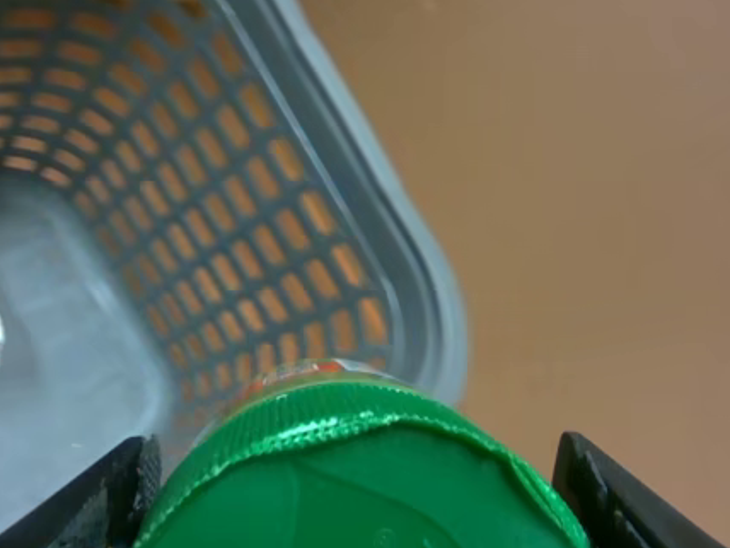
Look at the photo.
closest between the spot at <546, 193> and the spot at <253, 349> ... The spot at <253, 349>.
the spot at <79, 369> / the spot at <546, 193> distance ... 444mm.
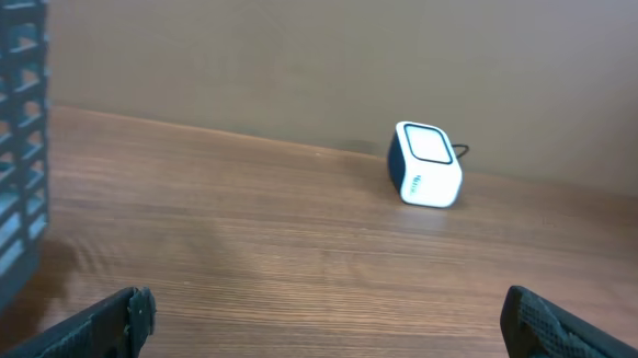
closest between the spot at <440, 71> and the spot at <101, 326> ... The spot at <101, 326>.
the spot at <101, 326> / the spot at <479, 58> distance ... 672mm.
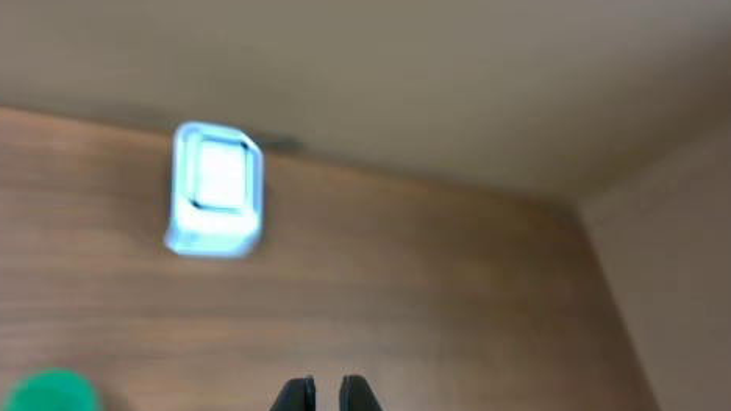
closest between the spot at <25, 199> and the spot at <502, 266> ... The spot at <25, 199>.
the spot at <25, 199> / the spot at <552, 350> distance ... 756mm.
